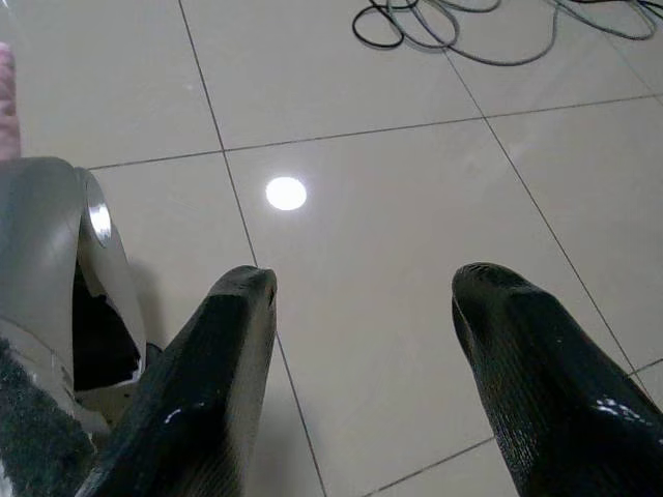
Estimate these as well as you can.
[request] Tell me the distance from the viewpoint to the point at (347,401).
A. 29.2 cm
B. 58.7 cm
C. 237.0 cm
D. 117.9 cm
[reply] B
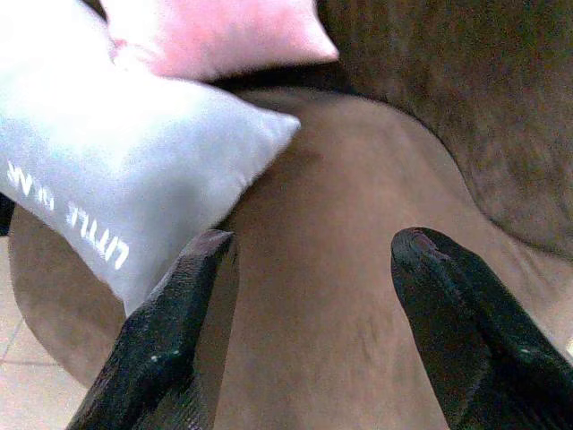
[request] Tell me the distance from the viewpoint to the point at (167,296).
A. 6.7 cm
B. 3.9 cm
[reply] A
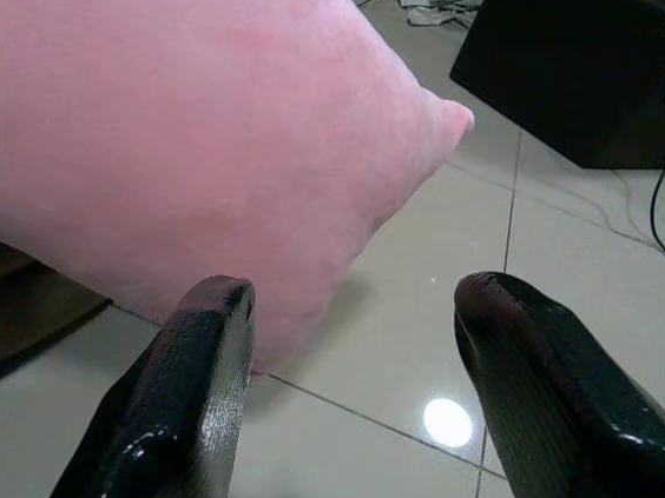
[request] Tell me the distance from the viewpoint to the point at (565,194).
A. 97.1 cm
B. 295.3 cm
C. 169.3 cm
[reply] A
